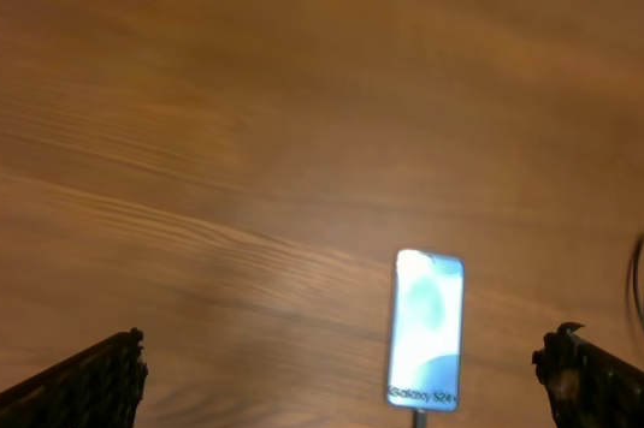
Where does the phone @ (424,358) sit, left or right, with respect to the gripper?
Right.
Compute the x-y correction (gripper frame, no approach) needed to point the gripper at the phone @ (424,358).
Right 9.8cm, then down 24.2cm.
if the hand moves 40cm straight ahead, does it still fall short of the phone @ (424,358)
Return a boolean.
False
